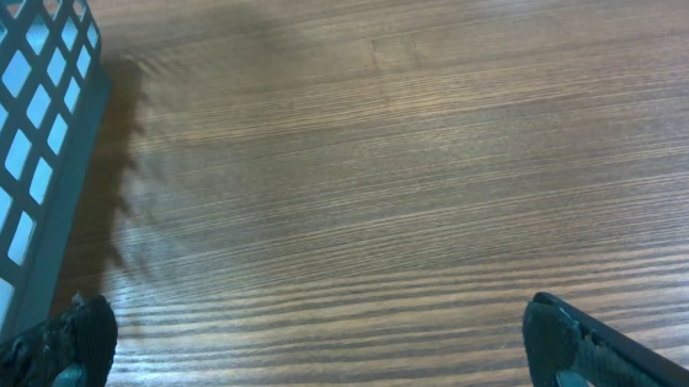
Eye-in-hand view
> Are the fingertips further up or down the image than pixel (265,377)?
Up.
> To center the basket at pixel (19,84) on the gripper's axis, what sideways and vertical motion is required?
Left 16.4 centimeters; up 2.3 centimeters.
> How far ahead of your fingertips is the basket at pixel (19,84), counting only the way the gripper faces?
14.2 centimeters.
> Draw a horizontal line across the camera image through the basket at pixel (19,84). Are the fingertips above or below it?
Below.
